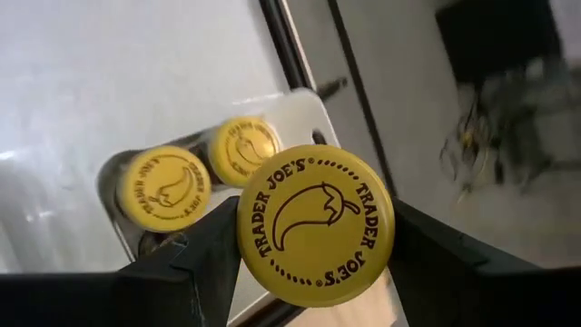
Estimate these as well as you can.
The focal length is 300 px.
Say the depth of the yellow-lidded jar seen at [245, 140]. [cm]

19.9

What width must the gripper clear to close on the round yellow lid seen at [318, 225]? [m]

0.045

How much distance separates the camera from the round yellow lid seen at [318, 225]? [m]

0.087

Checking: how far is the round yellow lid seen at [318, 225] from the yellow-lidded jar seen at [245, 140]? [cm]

12.3

